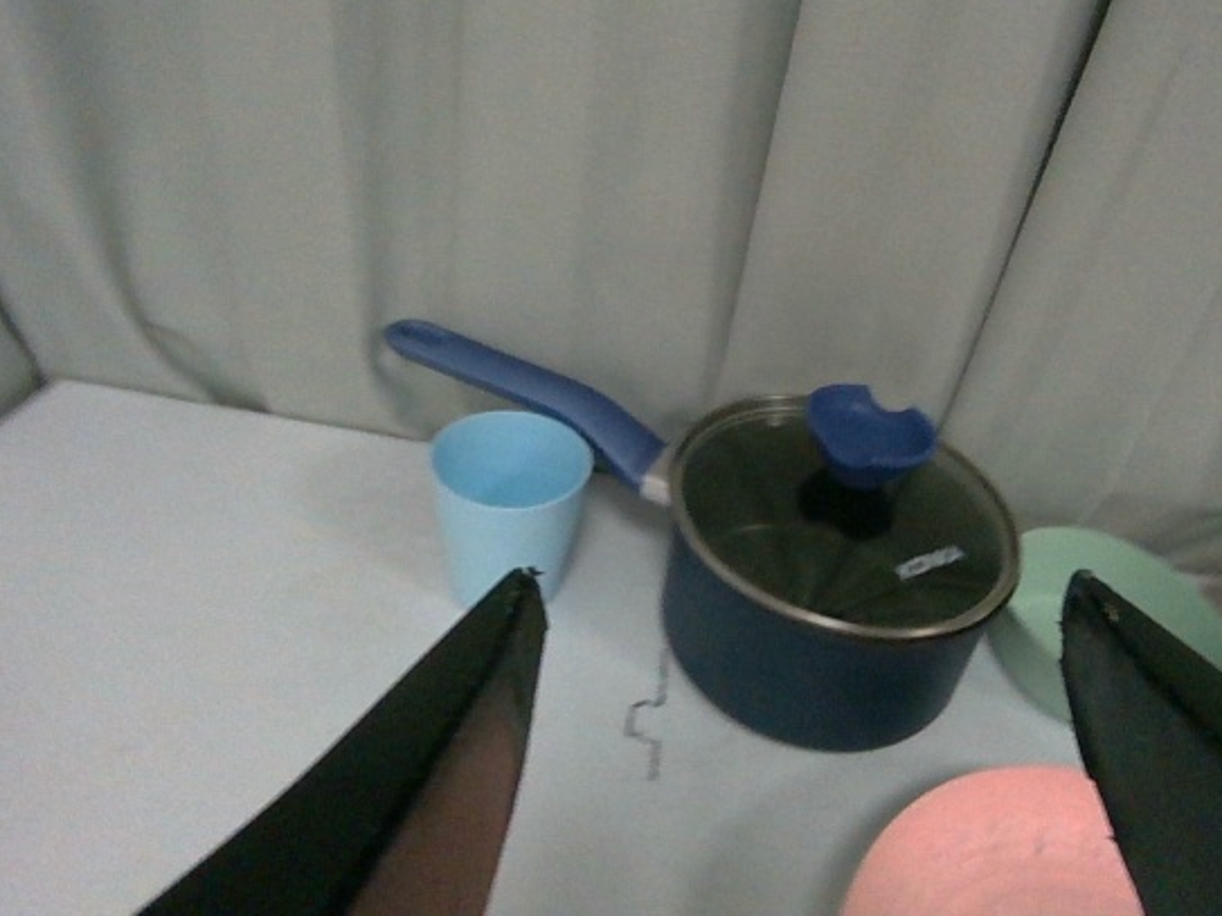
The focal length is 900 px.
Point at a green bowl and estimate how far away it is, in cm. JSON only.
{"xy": [1025, 633], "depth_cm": 44.1}
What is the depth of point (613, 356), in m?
0.48
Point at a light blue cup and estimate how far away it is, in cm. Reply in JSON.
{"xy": [509, 467], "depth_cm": 46.0}
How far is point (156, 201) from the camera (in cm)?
45.6
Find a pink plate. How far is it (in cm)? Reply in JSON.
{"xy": [1000, 842], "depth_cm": 36.4}
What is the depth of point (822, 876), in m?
0.36
